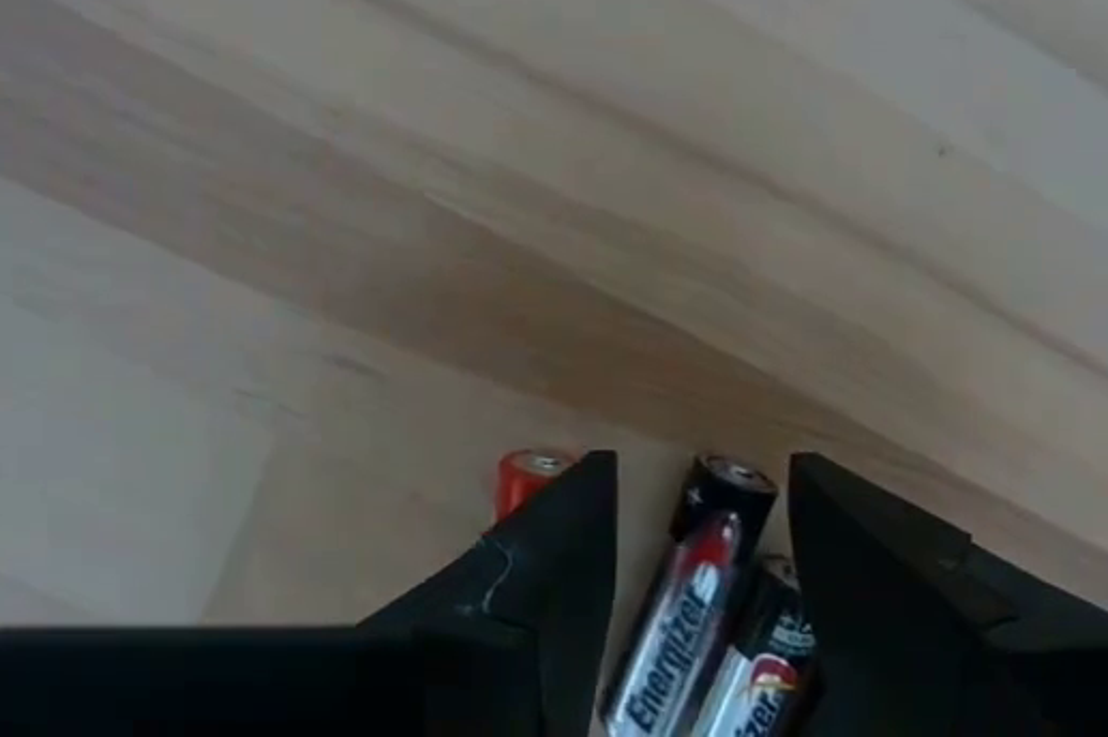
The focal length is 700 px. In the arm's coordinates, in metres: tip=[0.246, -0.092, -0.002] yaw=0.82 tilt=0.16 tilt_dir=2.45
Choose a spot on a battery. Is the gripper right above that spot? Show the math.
Battery: at (727, 498)
Going straight down, the gripper lands at: (698, 463)
Offset right in the image ≈ 0.005 m
Offset up in the image ≈ -0.005 m
Image right, in the arm's axes = (cos(yaw), sin(yaw)) = (cos(0.82), sin(0.82)) = (0.682, 0.731)
Image up, in the arm's axes = (-sin(yaw), cos(yaw)) = (-0.731, 0.682)
Move = offset right * image right + offset up * image up = 0.005 * (0.682, 0.731) + (-0.005) * (-0.731, 0.682) = (0.007, 0.000) m
Target = tip + move = (0.246, -0.092) + (0.007, 0.000) = (0.253, -0.092) m
Distance to move = sqrt(0.007^2 + 0.000^2) = 0.007 m
Lined up (within 0.02 m)? 0.007 < 0.02, so yes
